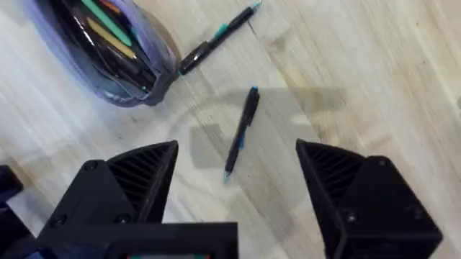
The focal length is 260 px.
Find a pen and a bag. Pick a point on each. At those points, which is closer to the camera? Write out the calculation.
Pen: pixel (252, 101), depth: about 36.8 cm
Bag: pixel (112, 88), depth: about 30.3 cm
Depths: 30.3 < 36.8
Answer: bag
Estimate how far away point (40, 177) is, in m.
0.393
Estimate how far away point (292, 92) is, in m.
0.373
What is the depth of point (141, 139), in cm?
38.3
